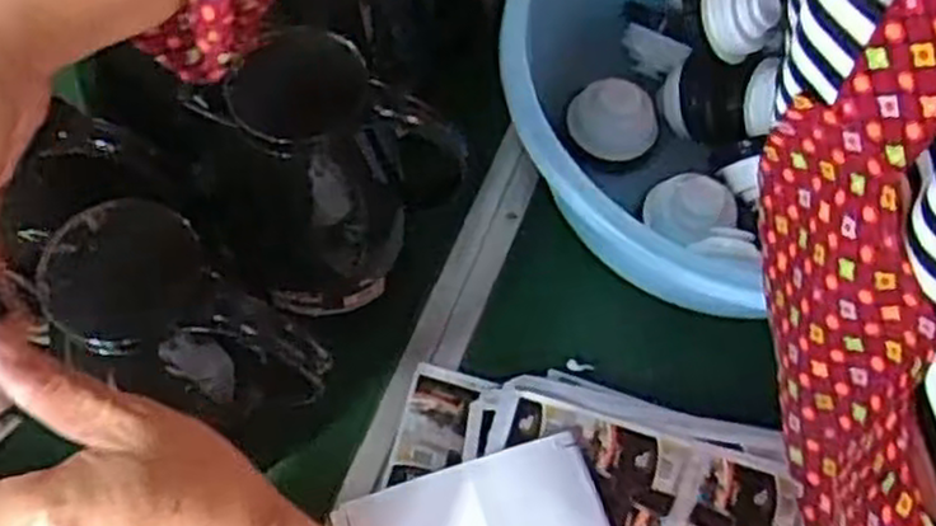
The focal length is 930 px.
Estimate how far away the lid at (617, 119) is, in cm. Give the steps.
Edge pixels: (565, 119), (657, 119)
Real size ≈ 7.2 cm
Size in pixels = 657 - 565 = 92 px
Distance = focal length × real size / size in pixels = 930 × 7.2 / 92 = 72.8 cm
